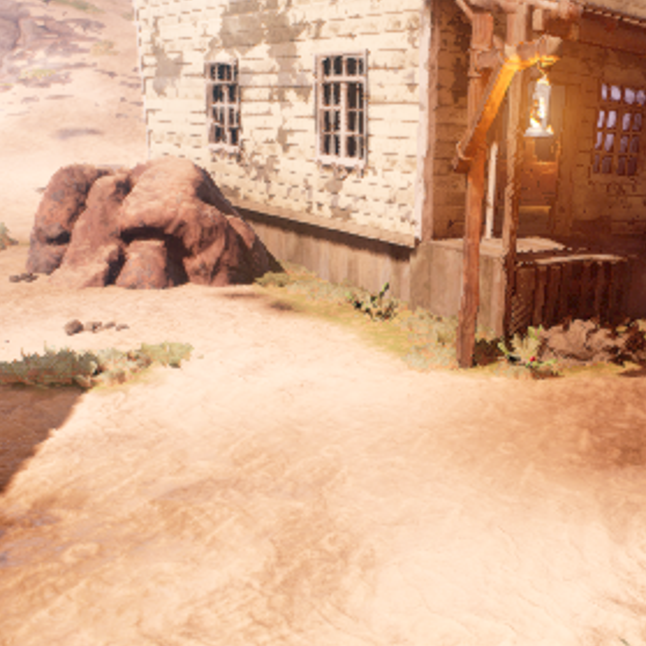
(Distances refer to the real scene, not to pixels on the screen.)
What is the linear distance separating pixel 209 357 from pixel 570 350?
379 centimetres

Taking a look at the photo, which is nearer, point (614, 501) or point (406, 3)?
point (614, 501)

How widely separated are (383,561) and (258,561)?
2.28 ft

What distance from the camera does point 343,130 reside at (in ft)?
38.6

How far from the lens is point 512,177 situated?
850 cm

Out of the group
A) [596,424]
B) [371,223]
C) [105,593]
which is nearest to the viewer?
[105,593]

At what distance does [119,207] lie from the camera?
41.1 feet

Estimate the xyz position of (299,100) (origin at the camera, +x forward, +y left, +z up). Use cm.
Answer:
(1268, 22, 339)

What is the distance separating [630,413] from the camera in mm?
6521

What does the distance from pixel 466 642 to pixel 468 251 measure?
4.96m

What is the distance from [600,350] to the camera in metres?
7.85

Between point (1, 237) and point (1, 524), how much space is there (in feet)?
37.9

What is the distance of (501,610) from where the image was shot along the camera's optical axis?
3610 millimetres

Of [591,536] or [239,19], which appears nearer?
[591,536]

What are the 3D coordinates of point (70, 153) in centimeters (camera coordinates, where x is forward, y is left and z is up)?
(2482, 696, 464)

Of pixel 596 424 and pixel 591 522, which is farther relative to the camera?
pixel 596 424

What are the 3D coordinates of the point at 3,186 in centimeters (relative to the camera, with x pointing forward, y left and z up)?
(2203, 780, 322)

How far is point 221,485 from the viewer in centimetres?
523

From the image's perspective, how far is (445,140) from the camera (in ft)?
33.5

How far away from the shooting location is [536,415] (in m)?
6.51

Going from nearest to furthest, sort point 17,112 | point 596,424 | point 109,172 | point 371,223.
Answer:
point 596,424
point 371,223
point 109,172
point 17,112

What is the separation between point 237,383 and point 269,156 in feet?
23.7

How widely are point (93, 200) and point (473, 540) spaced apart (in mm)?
9719
